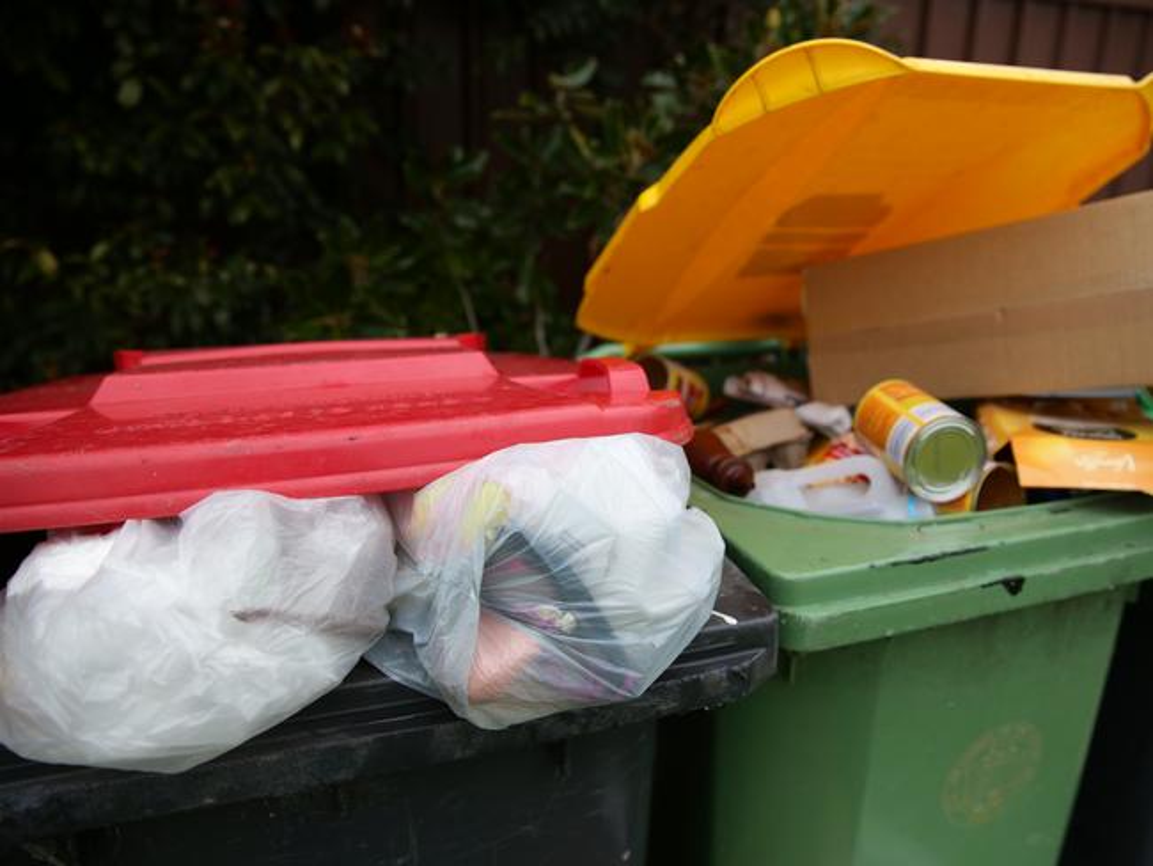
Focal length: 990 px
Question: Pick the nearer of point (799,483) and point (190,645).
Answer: Point (190,645)

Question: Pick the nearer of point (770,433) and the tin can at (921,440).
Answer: The tin can at (921,440)

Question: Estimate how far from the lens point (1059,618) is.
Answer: About 31.8 inches

